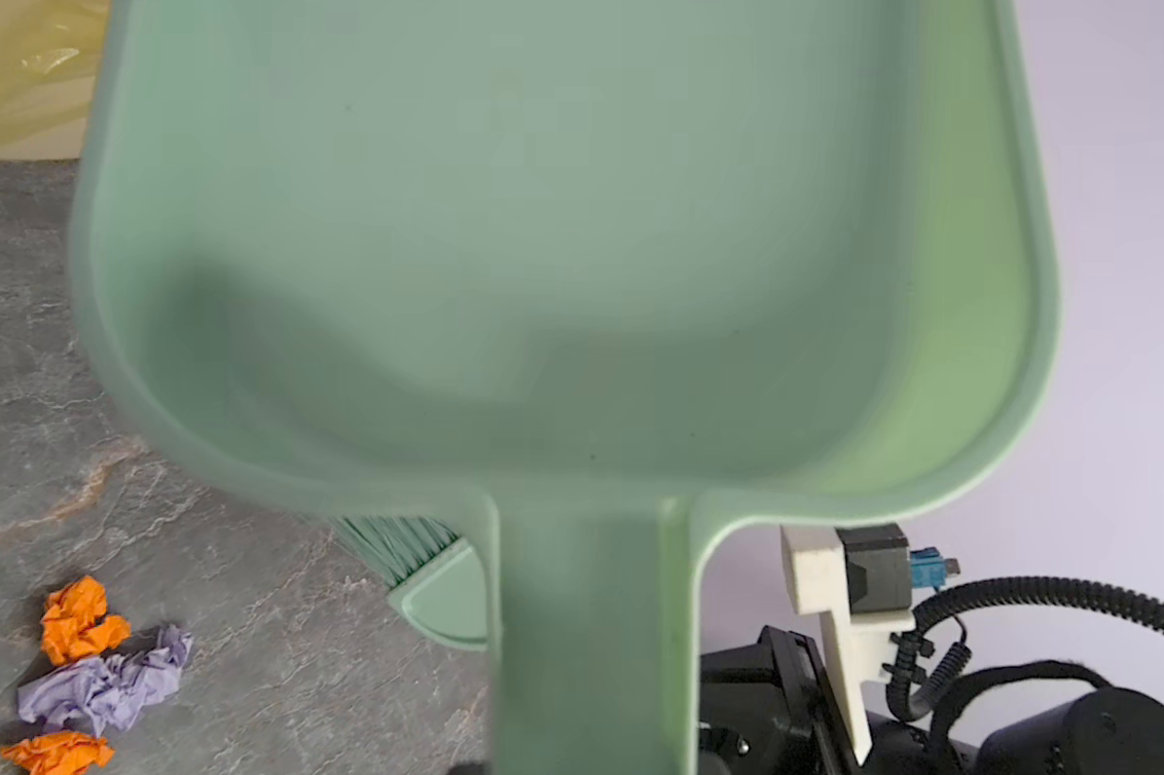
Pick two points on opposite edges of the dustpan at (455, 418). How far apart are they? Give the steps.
Physical size ≈ 11.8 cm
Opposite edges: (133, 418), (1026, 418)
Size in pixels = 1026 − 133 = 893 px
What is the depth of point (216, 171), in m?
0.118
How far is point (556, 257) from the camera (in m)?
0.127
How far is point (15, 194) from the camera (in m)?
0.332
